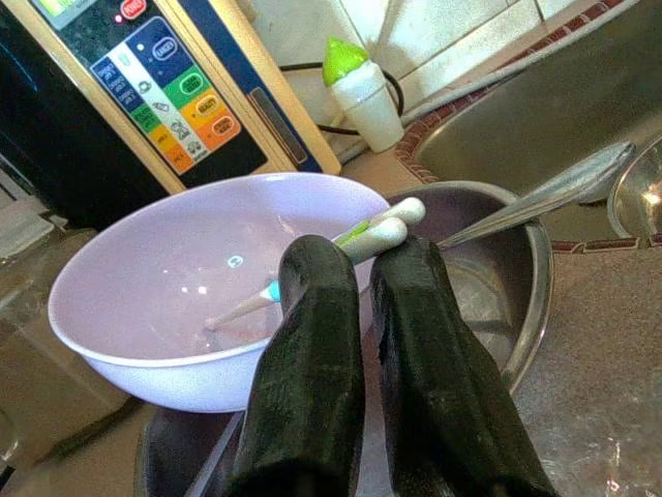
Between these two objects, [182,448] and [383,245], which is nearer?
[383,245]

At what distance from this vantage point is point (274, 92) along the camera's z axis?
0.328 meters

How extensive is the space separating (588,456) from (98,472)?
0.812 feet

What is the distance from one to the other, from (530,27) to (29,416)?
59.0cm

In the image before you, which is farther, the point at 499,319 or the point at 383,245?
the point at 499,319

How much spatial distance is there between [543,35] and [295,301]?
480 millimetres

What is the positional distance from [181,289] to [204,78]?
18.4 cm

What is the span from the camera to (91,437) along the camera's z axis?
273mm

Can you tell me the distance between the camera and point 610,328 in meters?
0.129

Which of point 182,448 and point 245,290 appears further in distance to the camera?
point 245,290

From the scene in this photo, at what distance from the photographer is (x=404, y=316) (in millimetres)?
68

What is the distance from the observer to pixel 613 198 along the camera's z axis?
1.003 ft

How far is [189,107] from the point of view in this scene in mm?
322

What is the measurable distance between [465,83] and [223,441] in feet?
1.409

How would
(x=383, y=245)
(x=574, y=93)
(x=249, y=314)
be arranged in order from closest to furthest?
(x=383, y=245), (x=249, y=314), (x=574, y=93)

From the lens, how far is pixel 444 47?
47.5 centimetres

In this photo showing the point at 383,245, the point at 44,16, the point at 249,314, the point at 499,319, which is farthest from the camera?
the point at 44,16

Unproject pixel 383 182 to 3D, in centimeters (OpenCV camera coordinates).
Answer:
(4.1, -5.5, 34.2)

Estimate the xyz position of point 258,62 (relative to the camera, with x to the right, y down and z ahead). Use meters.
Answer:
(-0.058, -0.145, 0.319)

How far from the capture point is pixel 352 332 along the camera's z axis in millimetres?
68

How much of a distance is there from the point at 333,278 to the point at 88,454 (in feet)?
0.860

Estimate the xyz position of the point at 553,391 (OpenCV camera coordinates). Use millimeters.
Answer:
(66, 42, 123)

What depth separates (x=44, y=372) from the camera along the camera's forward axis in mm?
243
